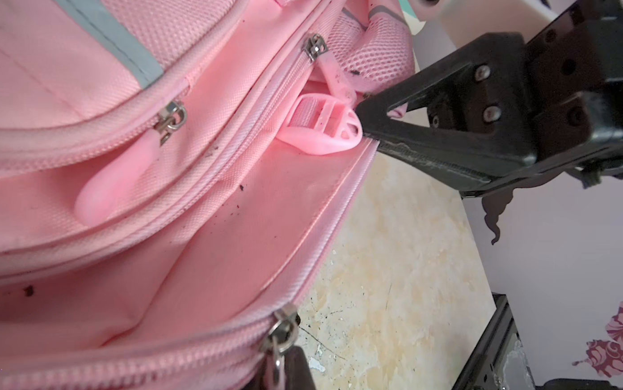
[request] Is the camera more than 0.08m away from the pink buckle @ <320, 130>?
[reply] yep
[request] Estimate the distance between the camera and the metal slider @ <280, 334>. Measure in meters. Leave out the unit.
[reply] 0.092
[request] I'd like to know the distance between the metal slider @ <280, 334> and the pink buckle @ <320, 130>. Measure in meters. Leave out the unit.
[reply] 0.086
